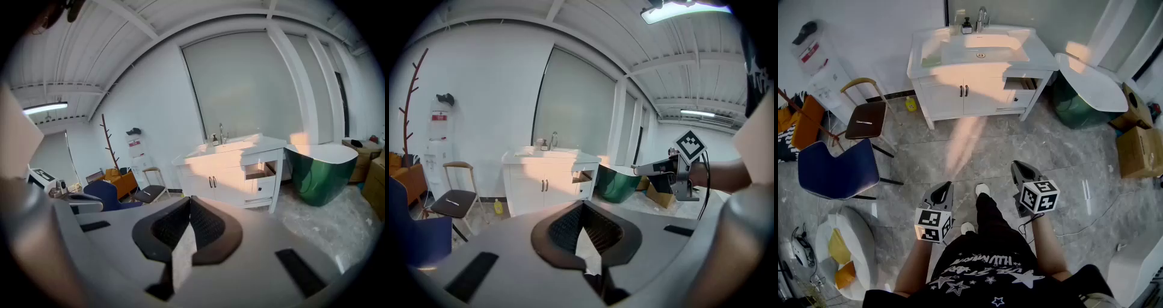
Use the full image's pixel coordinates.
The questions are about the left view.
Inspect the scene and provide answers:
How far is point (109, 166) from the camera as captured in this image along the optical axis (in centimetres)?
229.9

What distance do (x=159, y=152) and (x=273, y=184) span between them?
158.4cm

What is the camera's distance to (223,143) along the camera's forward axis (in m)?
1.087

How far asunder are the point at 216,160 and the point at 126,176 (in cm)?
200.5

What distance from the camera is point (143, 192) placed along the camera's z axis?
3.666 ft

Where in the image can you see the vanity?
(229, 172)

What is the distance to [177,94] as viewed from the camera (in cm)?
116.1

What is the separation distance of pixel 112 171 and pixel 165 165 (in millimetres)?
1824

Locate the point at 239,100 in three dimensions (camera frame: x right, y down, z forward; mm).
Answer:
(633, -698, 1060)

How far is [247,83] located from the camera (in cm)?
95.8

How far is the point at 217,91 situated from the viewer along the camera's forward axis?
1119 millimetres

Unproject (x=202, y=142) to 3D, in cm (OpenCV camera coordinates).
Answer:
(13.5, -13.4, 123.3)

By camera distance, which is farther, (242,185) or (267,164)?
(267,164)

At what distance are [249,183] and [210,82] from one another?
1370mm

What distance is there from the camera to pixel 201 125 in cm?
125.3

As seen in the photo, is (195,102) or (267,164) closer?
(267,164)

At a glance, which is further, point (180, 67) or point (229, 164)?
point (180, 67)

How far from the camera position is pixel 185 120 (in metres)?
1.230
